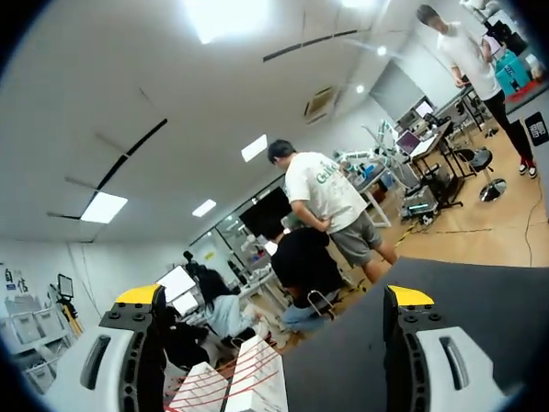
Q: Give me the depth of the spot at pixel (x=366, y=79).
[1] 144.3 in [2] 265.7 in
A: [1] 144.3 in
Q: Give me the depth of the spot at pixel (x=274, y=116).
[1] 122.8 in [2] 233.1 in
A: [1] 122.8 in
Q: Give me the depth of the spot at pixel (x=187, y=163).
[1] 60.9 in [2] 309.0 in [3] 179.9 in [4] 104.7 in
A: [4] 104.7 in
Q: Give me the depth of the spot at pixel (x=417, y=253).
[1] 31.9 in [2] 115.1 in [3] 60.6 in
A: [3] 60.6 in
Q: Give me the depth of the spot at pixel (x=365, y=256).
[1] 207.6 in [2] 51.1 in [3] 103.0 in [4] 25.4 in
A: [2] 51.1 in
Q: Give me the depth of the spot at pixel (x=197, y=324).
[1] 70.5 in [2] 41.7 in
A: [1] 70.5 in
